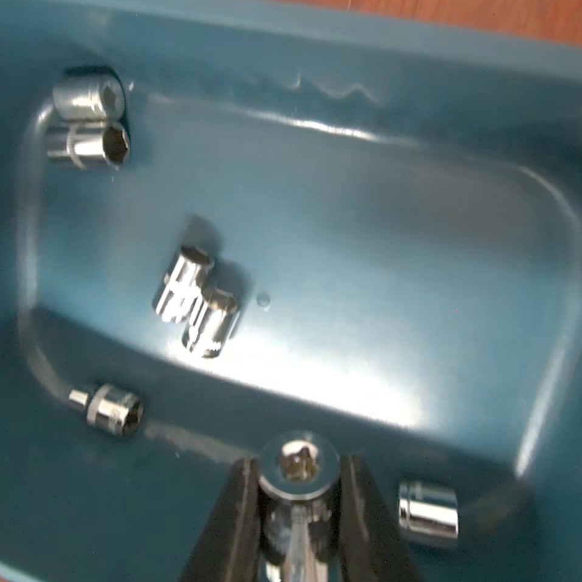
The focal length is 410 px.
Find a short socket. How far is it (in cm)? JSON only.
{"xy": [87, 97], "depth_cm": 14.5}
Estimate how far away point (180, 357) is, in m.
0.180
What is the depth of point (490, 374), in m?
0.153
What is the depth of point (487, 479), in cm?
16.0
